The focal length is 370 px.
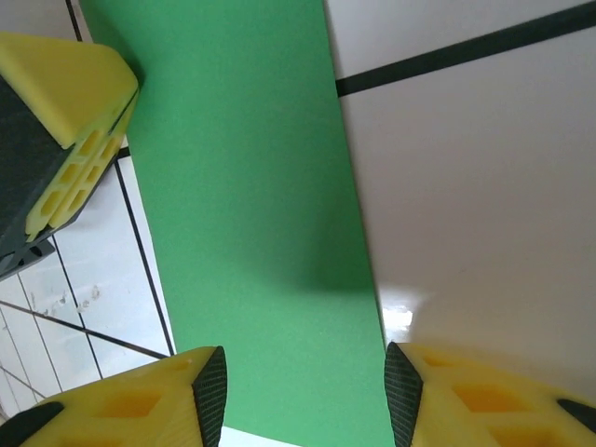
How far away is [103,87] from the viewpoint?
11.5 cm

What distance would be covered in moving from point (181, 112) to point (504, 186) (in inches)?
3.95

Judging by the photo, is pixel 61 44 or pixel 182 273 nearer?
pixel 61 44

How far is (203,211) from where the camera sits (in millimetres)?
132

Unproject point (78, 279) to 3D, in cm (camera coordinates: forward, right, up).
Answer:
(22.1, -13.3, -3.2)

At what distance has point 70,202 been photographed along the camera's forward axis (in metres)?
0.131

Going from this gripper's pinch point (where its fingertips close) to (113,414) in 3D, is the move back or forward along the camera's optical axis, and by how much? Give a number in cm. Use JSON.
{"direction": "back", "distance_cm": 2.4}

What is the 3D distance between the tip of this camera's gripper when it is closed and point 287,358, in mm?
38

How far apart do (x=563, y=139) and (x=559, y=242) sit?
20 millimetres

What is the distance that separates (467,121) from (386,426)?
9.0cm

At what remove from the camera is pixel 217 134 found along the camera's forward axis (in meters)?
0.117

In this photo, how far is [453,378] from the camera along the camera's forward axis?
0.231ft

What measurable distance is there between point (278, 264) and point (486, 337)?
2.41 inches

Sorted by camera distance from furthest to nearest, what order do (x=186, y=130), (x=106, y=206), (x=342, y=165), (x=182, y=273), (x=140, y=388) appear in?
(x=106, y=206)
(x=182, y=273)
(x=186, y=130)
(x=342, y=165)
(x=140, y=388)

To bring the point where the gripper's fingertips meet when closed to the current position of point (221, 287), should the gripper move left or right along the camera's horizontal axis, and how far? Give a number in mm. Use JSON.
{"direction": "left", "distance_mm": 31}

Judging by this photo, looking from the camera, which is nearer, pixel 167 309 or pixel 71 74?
pixel 71 74

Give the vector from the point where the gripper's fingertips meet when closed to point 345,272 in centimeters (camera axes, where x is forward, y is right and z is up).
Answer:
(1.0, 1.1, 2.2)

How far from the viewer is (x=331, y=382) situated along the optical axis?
119mm

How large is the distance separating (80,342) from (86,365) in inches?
0.80

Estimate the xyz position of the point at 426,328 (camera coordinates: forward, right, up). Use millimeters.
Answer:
(94, 33, -26)

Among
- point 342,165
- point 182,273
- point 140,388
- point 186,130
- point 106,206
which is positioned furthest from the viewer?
point 106,206

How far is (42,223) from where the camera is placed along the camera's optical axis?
0.118 m

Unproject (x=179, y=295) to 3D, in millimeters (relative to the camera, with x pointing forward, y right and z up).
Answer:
(158, -51, -29)

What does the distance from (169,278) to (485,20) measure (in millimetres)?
142

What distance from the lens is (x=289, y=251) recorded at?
113 millimetres

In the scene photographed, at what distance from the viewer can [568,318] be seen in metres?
0.074

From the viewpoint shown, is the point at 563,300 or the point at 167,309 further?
the point at 167,309
